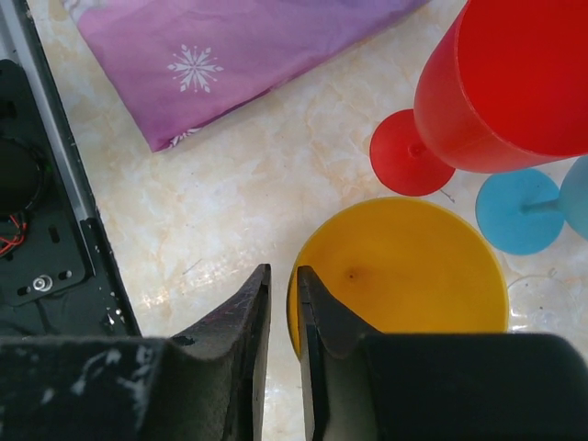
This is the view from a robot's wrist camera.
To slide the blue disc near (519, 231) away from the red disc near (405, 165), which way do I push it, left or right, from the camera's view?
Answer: right
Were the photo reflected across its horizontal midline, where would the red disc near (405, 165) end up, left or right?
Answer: right
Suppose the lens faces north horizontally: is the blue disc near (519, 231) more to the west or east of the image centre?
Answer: east
